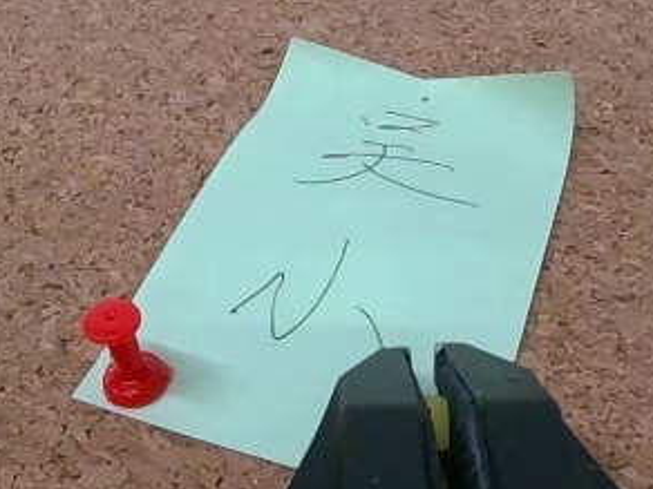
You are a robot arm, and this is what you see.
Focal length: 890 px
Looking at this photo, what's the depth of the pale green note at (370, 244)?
12.6cm
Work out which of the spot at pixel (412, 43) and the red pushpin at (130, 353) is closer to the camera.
The red pushpin at (130, 353)
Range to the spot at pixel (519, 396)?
8.4cm
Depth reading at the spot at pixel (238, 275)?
12.2cm
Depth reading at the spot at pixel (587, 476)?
7.5cm
